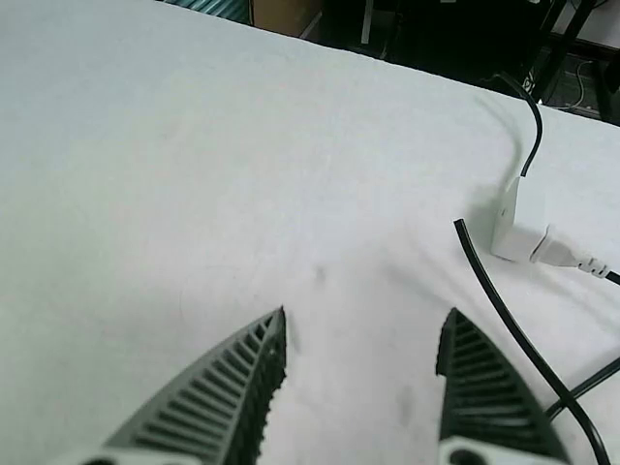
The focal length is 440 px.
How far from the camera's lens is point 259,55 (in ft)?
1.249

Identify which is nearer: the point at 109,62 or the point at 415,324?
the point at 415,324

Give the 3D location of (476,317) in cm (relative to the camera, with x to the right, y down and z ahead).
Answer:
(9.0, 4.6, 24.0)

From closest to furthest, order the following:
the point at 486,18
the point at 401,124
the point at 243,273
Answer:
1. the point at 243,273
2. the point at 401,124
3. the point at 486,18

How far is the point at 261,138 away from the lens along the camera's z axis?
1.037ft

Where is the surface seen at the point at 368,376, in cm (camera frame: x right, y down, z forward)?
(2.8, 7.0, 21.5)

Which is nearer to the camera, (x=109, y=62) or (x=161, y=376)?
(x=161, y=376)

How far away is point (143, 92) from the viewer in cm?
33.7

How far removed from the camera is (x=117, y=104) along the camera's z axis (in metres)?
0.326

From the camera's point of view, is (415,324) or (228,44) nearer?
(415,324)

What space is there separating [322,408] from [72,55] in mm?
341

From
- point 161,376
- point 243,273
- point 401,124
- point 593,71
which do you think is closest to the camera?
point 161,376

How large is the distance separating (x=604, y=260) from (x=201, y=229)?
24.9 centimetres

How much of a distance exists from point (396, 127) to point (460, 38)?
118.0cm

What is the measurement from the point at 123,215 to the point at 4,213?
6.7 cm

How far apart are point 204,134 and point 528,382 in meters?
0.253

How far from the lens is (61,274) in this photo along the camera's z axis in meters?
0.235

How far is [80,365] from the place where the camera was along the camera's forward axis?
0.206m

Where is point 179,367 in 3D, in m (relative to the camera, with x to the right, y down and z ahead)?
(-0.063, 0.064, 0.209)

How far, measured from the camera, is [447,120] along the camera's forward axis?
346mm

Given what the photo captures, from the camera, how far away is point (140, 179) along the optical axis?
28.2cm

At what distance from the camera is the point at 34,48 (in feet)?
1.184

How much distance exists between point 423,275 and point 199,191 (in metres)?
0.149
